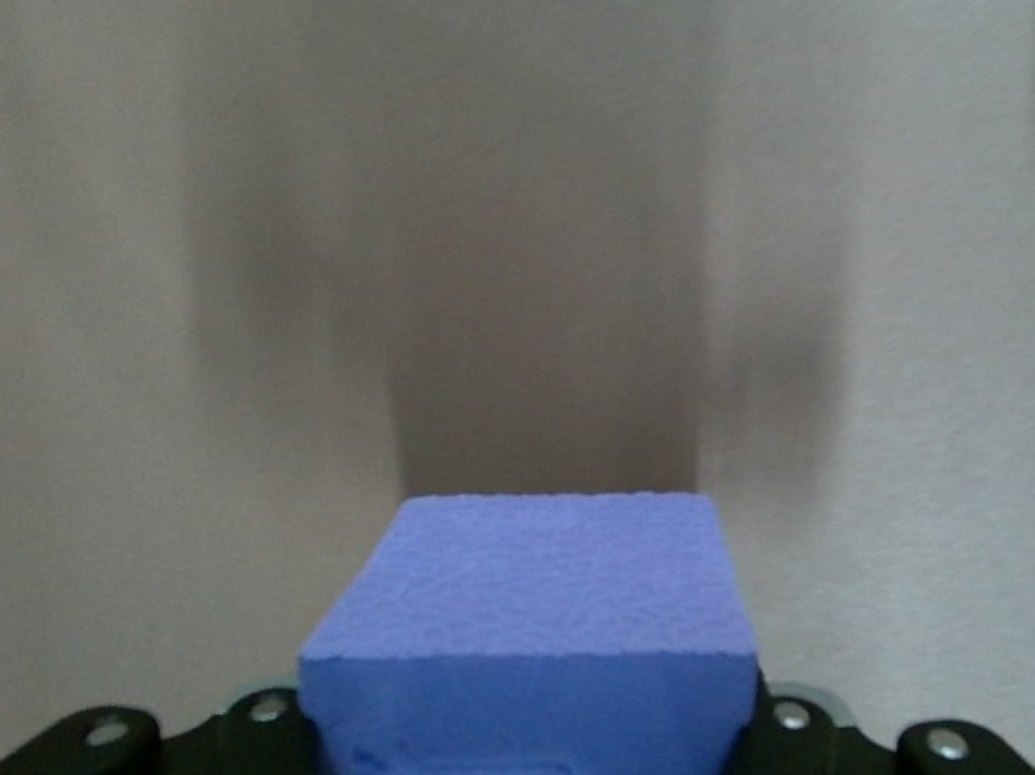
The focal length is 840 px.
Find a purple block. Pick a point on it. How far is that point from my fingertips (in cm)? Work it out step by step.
Where the fingertips would meet: at (552, 664), depth ~ 16.4 cm
Purple block: at (528, 683), depth ~ 10.7 cm
Ahead = object depth - fingertip depth = 10.7 - 16.4 = -5.7 cm
Right of the fingertips ~ 0.0 cm
Down from the fingertips ~ -1.9 cm
Distance = sqrt(ahead**2 + right**2 + down**2) = sqrt((-5.7)**2 + 0.0**2 + (-1.9)**2) = 6.0 cm
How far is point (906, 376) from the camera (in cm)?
17.4
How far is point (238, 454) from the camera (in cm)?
20.2
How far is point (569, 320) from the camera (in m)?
0.184
